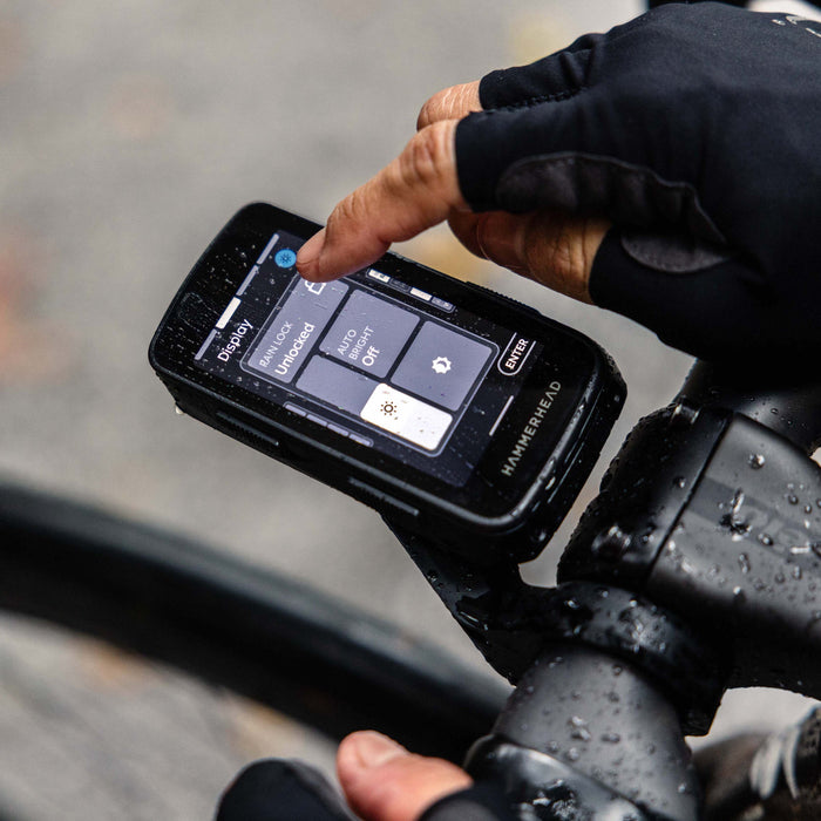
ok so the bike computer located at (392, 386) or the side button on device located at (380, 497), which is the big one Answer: The bike computer
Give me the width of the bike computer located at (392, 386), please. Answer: 0.050 metres
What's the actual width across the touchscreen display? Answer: 0.036 metres
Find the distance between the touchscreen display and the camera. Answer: 0.307 metres
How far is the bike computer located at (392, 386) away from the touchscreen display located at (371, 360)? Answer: 0.008 metres
